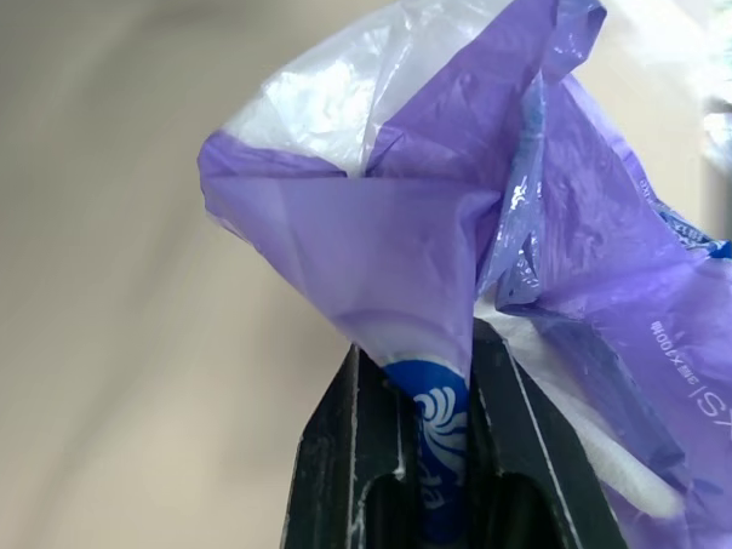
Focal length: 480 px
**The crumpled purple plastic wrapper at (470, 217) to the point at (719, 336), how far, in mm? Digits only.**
85

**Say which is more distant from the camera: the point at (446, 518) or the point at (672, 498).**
point at (672, 498)

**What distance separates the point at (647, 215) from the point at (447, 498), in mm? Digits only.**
90

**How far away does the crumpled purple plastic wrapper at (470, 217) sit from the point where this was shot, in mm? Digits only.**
72

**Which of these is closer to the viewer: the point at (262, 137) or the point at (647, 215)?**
point at (262, 137)

